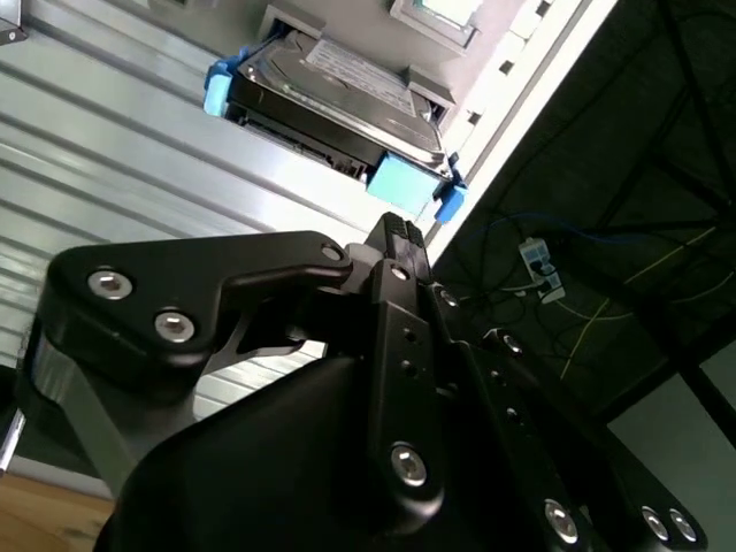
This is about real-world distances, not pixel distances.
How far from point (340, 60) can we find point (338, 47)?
0.03 m

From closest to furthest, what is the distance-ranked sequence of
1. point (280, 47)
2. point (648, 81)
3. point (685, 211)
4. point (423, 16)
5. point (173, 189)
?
point (280, 47)
point (423, 16)
point (173, 189)
point (648, 81)
point (685, 211)

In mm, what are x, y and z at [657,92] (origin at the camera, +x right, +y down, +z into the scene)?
(700, -436, 1083)

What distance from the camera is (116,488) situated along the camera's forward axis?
6.5 centimetres

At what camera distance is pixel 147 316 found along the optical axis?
71mm

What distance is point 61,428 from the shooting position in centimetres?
8.0

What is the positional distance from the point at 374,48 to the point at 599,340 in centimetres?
149.2

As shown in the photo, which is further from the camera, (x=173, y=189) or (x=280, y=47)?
(x=173, y=189)

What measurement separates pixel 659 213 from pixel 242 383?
123.2cm

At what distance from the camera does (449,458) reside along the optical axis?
0.261 ft

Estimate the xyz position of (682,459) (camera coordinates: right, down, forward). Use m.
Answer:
(1.005, 0.590, 1.430)

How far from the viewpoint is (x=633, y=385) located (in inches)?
64.27

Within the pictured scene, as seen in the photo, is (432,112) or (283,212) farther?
(283,212)

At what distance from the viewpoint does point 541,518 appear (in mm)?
65

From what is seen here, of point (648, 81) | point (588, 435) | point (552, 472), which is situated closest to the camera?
point (552, 472)

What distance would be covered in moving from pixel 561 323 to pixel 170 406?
1565 millimetres

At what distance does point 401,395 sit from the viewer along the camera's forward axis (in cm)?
7.7

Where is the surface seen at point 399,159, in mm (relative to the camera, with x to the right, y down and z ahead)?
(14, -48, 191)

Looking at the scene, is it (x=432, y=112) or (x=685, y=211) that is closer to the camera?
(x=432, y=112)

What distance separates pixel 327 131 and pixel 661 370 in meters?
1.78

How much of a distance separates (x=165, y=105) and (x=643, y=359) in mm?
1706

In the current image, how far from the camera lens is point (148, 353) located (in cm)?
6.6

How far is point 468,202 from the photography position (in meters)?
0.37
